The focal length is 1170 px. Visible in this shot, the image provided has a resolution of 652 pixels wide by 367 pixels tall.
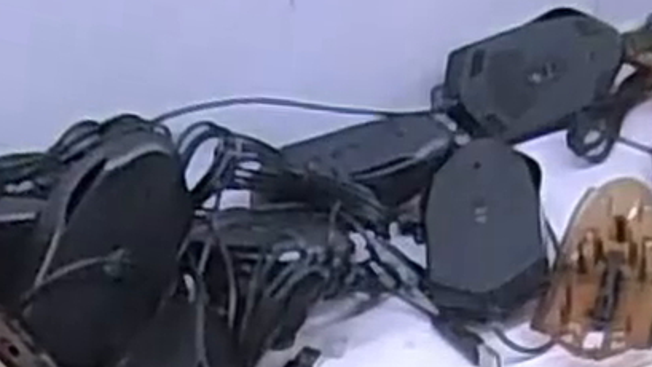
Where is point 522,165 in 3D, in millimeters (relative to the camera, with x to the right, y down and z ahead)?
(106, -10, 624)

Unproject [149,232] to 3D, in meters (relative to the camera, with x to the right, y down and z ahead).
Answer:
(-0.083, 0.023, 0.561)

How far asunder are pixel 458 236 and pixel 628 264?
9.0 centimetres

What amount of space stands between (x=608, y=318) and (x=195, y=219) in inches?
8.39

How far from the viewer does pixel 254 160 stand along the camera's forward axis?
0.66m

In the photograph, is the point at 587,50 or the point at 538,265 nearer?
the point at 538,265

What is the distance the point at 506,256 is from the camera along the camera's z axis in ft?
1.92

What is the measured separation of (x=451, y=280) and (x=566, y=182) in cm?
12.3

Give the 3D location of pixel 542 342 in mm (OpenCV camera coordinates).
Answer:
(107, 78, 567)

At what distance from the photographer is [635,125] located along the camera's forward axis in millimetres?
709

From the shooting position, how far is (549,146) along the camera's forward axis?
0.69 metres

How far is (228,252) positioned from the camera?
1.861ft

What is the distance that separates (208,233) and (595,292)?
0.657 feet

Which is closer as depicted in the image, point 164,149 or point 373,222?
point 164,149

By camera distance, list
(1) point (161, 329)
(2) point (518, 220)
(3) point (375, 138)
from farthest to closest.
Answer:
(3) point (375, 138) → (2) point (518, 220) → (1) point (161, 329)

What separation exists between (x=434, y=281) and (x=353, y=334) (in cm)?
5.1

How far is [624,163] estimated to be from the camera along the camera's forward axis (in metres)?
0.68

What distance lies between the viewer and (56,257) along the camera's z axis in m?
0.53

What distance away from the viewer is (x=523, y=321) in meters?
0.57

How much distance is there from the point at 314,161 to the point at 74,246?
0.508 feet

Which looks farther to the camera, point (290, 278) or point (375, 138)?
point (375, 138)

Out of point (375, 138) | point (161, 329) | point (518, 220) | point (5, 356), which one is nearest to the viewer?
point (5, 356)

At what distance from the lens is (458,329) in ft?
1.89
